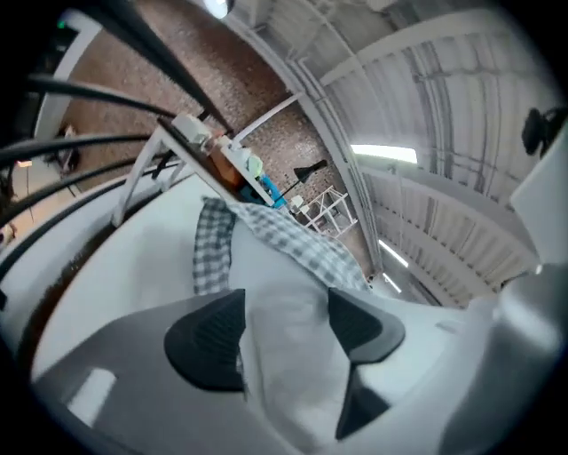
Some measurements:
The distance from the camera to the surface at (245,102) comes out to 6.4 ft.
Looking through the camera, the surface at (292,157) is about 8.9 ft away.
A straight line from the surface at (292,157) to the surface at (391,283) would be 19.4 ft long.
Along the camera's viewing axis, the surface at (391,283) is 14.6 ft out.
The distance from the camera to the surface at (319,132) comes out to 8.5 ft.
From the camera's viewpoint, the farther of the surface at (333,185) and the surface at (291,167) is the surface at (333,185).
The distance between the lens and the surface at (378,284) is 15.8 ft.
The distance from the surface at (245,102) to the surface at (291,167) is 5.3 ft.
